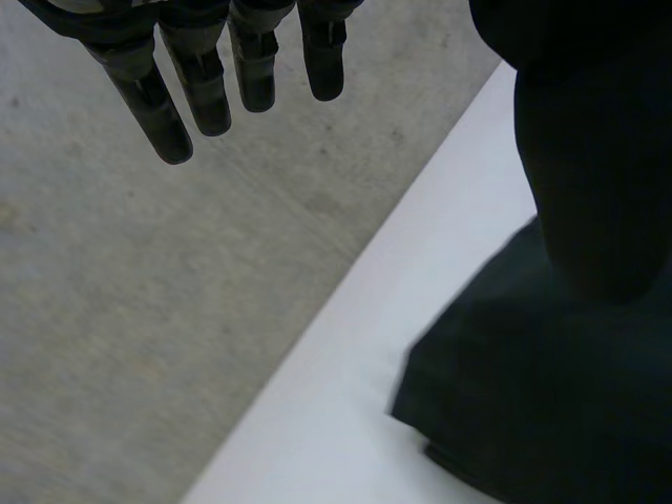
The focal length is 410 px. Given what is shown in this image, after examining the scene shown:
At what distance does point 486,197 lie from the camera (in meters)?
0.447

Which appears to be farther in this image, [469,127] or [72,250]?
[469,127]

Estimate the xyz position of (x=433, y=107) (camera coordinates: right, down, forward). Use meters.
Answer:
(0.170, -0.262, 0.728)

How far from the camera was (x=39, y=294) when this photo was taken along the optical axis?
521 millimetres

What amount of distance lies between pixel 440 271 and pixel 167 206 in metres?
0.386

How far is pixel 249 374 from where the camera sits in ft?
2.011

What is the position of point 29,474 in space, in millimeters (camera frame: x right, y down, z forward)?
(-388, 276, 517)

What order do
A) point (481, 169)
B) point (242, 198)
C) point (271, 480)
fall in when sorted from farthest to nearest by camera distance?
point (242, 198) > point (481, 169) > point (271, 480)

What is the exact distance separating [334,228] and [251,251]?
0.137 metres

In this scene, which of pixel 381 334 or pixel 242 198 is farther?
pixel 242 198

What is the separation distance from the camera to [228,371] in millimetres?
603

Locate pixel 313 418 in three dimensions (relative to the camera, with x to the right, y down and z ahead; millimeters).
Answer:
(-25, 171, 431)

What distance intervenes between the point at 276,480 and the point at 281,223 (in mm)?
355

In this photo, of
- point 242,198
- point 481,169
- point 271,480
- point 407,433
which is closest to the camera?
point 407,433

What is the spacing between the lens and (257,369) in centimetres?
61.7

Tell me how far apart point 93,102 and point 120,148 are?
0.067 m

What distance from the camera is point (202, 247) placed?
59.1cm

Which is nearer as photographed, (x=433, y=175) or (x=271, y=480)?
(x=271, y=480)

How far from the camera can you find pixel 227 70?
0.606m

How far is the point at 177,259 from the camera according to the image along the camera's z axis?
1.902 feet

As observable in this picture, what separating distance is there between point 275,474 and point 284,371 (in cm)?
19.1

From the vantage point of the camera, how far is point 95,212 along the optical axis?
544mm

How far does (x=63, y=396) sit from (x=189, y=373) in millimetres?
156
